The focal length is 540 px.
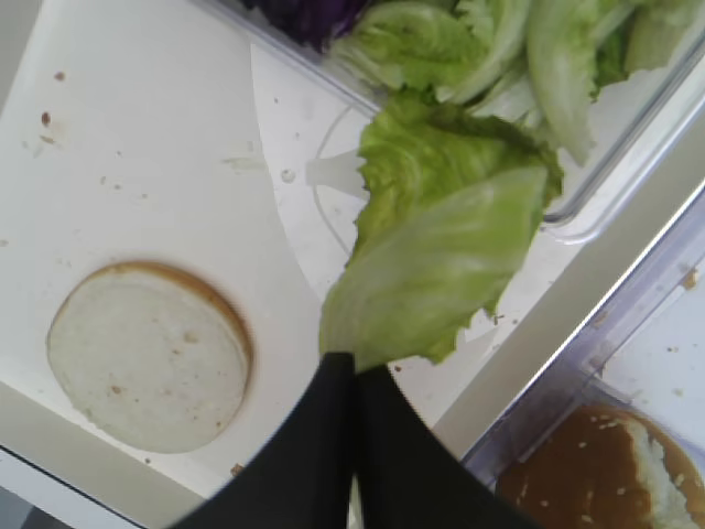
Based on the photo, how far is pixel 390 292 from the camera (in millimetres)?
113

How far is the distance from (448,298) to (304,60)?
0.441ft

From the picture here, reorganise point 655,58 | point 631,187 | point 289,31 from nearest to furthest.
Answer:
point 655,58 → point 289,31 → point 631,187

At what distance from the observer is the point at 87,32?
0.710ft

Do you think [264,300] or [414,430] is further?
[264,300]

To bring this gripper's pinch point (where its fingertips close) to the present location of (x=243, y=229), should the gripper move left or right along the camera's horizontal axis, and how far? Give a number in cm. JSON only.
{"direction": "left", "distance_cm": 4.8}

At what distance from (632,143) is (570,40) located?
0.058m

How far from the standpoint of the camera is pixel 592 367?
0.236 meters

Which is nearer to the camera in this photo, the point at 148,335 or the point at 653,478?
the point at 653,478

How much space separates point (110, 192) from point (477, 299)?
183mm

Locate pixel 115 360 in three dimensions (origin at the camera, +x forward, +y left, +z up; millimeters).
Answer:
(245, 109, -51)

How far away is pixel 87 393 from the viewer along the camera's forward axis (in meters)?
0.253

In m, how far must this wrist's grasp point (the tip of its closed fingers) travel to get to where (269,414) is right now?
0.155

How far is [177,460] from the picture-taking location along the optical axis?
276mm

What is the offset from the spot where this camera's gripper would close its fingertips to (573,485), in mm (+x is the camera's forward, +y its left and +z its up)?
(68, -75, -49)

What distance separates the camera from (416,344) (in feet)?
0.373

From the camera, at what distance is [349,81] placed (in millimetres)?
206

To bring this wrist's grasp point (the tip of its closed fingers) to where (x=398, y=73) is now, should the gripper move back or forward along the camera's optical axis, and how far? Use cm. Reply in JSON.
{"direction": "forward", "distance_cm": 6.4}

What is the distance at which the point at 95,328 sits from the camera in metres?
0.241

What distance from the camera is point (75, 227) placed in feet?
0.796

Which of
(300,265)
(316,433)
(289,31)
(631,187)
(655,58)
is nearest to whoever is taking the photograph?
(316,433)

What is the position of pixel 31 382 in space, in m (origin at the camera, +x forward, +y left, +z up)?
(0.272, 0.162, -0.068)

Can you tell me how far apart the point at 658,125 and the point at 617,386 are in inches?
4.41

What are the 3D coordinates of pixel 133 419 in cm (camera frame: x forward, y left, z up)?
(25.4, 10.4, -8.0)

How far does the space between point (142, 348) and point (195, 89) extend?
11.5 centimetres

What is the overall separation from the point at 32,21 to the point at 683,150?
0.843ft
